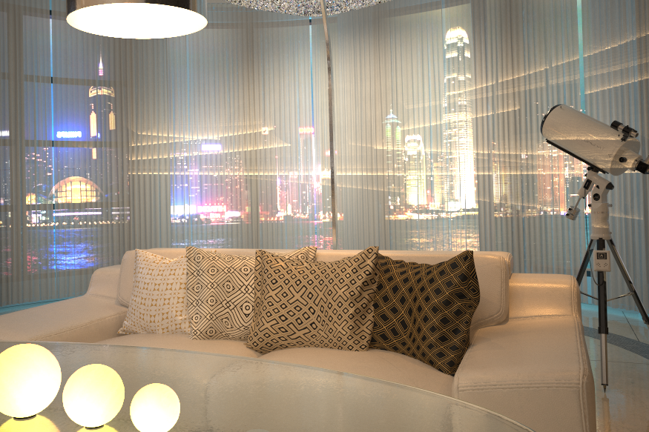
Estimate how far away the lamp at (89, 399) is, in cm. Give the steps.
Edges: (93, 363), (93, 428)
Actual span ≈ 12.4 cm
Span in pixels = 428 − 363 = 65 px
Focal length ≈ 660 px
Distance = focal length × actual span / span in pixels = 660 × 12.4 / 65 = 125.9 cm
